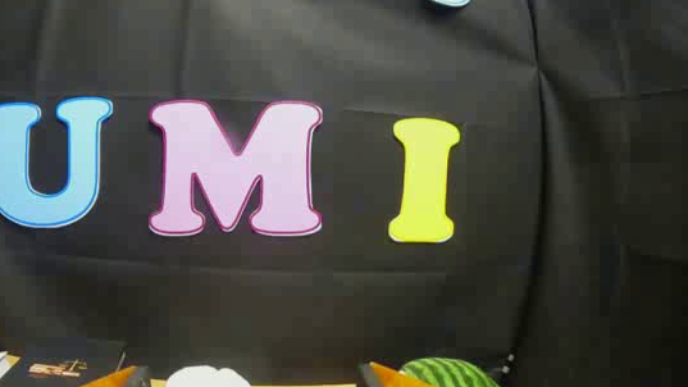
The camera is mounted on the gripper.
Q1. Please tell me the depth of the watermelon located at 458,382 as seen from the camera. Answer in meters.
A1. 0.52m

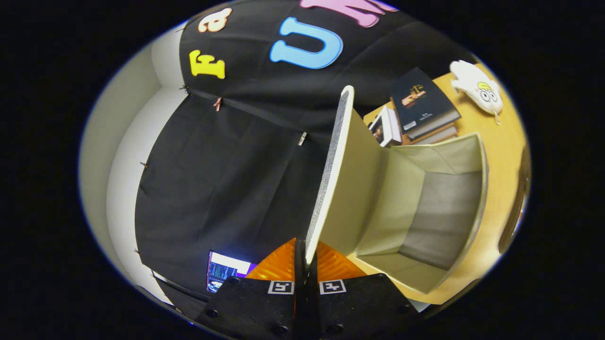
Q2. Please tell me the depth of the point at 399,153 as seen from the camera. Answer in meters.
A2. 0.30m

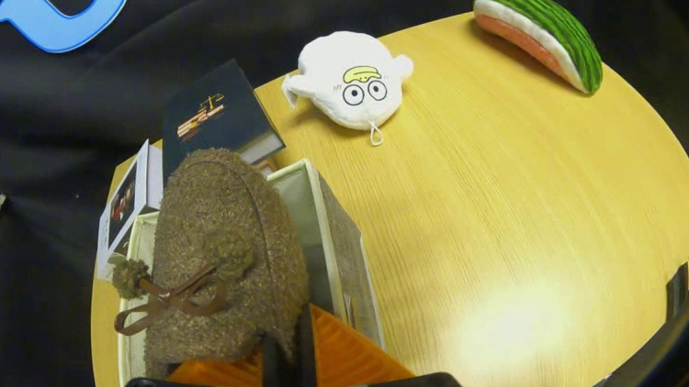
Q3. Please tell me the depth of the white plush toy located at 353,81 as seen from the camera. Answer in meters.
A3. 0.38m

